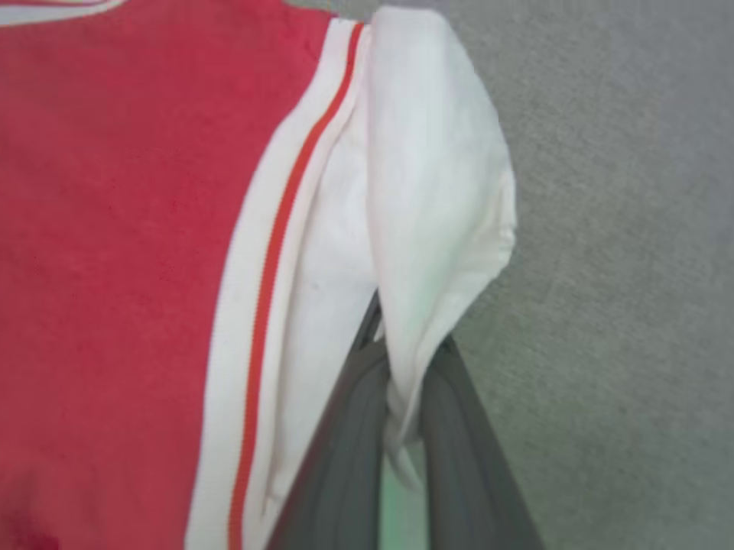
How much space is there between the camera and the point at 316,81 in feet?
0.411

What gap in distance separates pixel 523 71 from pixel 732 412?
0.163m

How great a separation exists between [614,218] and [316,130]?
118 millimetres

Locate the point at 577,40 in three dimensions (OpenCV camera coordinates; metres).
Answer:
(0.091, -0.102, 0.151)

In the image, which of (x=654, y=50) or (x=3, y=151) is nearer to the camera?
(x=3, y=151)

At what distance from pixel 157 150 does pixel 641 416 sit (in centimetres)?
19.2

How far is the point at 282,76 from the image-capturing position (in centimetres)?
12.5

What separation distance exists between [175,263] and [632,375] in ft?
0.534

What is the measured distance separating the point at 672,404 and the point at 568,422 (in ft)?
0.150

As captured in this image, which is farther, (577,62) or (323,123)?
(577,62)

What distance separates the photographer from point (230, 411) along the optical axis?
0.110 m

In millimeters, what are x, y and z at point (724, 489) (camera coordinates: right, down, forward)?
(141, 85, 129)

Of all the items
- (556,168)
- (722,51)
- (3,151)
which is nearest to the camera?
(3,151)

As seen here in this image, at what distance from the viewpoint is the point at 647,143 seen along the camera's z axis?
14.5 centimetres

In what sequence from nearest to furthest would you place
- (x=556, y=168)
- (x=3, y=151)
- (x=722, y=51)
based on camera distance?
(x=3, y=151)
(x=556, y=168)
(x=722, y=51)

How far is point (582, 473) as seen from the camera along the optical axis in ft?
0.410

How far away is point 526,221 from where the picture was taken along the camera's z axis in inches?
5.27

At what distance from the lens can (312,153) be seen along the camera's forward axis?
0.121 m

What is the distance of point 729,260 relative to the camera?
0.464ft

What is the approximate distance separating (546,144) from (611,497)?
0.134 metres

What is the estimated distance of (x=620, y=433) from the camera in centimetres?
12.8

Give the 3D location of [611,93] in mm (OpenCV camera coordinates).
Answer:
(104, -78, 148)

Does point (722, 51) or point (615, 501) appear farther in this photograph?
point (722, 51)
